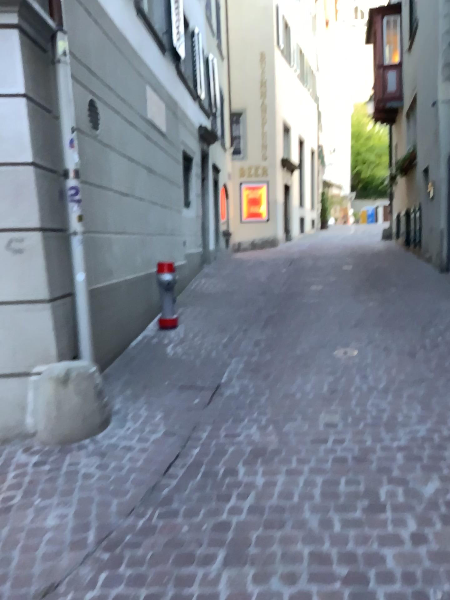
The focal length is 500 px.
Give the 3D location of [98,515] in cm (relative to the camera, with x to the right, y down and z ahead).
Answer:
(-60, 106, 239)

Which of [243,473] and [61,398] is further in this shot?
[61,398]

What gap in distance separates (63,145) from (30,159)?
261 millimetres

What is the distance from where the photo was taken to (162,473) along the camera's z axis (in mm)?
2717

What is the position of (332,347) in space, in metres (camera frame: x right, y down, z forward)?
(0.99, 0.49, 4.57)

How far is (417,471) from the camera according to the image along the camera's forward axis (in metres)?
2.39

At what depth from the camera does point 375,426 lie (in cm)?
306

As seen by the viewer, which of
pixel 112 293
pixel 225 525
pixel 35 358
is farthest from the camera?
pixel 112 293

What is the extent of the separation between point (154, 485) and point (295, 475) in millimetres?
730

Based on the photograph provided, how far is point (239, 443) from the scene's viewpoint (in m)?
2.98

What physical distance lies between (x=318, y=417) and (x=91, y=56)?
11.5ft

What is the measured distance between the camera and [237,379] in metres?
3.98

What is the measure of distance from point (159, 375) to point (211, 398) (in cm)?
69

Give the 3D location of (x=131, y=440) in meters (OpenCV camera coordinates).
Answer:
(-0.57, 0.91, 3.09)

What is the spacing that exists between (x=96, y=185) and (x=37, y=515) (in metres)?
2.75

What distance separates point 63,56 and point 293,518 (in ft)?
10.5

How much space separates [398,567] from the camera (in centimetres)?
187

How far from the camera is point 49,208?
11.0 ft

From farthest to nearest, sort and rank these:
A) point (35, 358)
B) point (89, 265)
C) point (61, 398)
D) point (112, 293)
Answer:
point (112, 293)
point (89, 265)
point (35, 358)
point (61, 398)

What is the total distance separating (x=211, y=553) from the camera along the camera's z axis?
203 centimetres

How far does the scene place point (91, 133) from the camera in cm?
425

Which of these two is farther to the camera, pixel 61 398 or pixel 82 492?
pixel 61 398

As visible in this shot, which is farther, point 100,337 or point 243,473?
point 100,337
